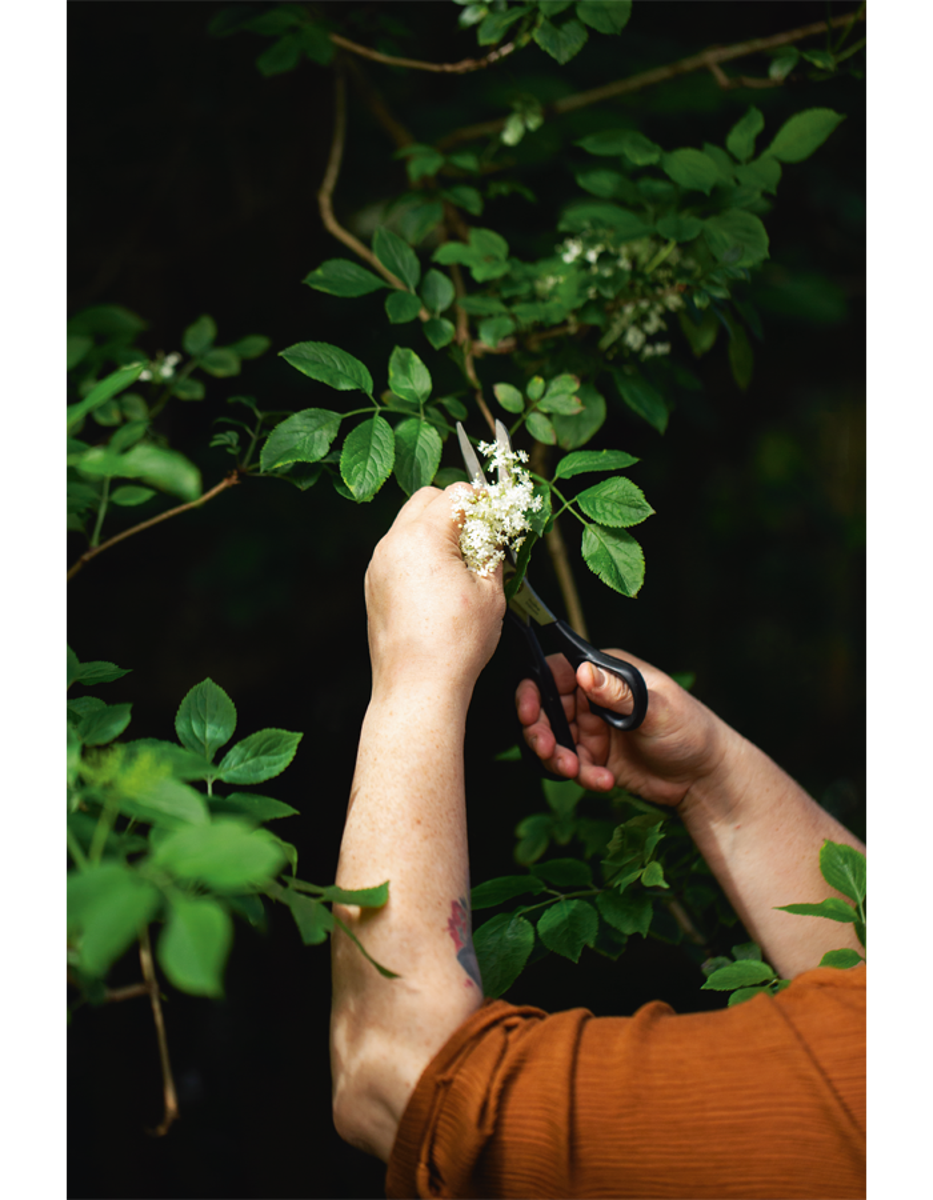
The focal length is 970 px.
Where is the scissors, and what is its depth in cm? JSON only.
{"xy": [559, 635], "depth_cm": 51.4}
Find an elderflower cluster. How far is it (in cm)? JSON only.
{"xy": [495, 511], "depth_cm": 45.4}
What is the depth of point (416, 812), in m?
0.408
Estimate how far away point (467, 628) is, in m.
0.448
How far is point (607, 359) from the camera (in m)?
0.608
